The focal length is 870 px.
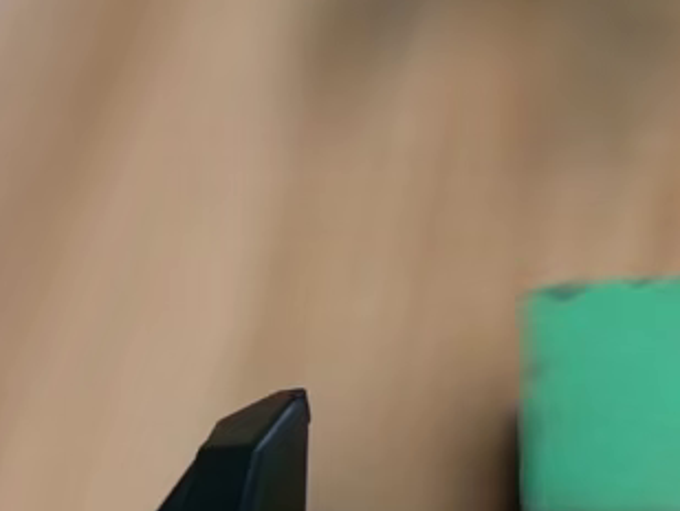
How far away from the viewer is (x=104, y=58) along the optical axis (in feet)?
0.99

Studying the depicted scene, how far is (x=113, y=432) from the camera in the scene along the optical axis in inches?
8.83

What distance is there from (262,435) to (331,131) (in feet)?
0.56

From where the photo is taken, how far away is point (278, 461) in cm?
10.6

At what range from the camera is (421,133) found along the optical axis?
258 millimetres

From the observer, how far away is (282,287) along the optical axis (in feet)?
0.79

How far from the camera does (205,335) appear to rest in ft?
0.77

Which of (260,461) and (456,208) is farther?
(456,208)

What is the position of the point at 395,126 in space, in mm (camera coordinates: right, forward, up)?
(17, 261, 37)

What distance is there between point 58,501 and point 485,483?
0.10 m

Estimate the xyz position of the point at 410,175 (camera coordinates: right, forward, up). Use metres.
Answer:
(0.020, 0.251, 0.022)

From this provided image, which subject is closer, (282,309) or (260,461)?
(260,461)

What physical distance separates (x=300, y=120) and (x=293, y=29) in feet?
0.12

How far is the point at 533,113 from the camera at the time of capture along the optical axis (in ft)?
0.83

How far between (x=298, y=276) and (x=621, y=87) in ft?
0.35

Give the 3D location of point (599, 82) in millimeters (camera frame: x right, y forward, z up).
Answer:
(76, 254, 50)

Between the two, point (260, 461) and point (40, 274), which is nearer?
point (260, 461)

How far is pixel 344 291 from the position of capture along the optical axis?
23.6 cm

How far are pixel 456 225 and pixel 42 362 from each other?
0.383 feet

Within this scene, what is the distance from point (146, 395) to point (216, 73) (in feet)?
0.37

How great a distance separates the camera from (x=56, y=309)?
9.83 inches
